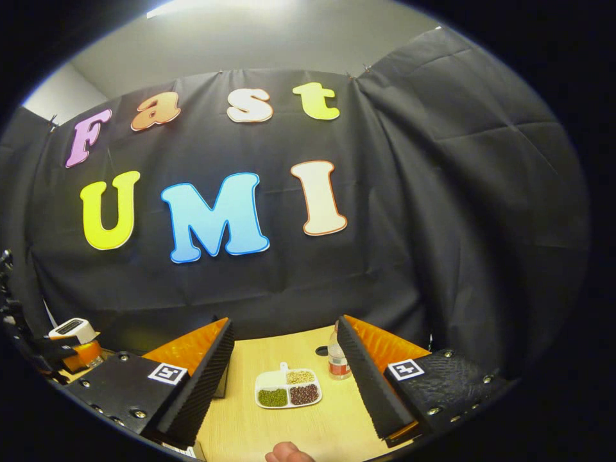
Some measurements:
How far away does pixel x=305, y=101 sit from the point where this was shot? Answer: 68.6 cm
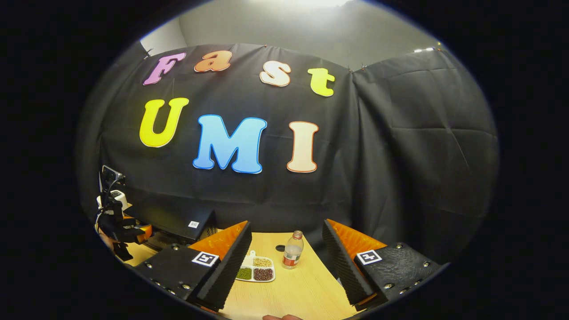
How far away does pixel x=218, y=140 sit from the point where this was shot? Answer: 57.2 cm
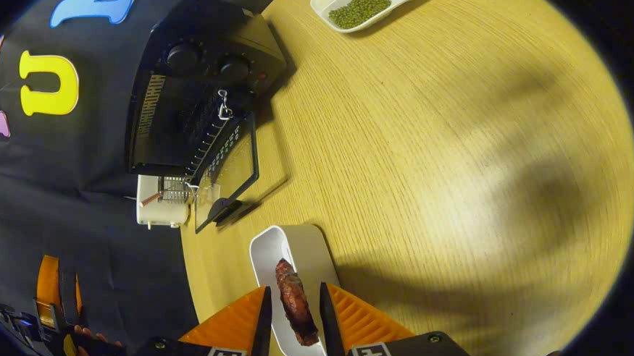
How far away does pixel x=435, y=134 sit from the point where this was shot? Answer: 14.8 cm
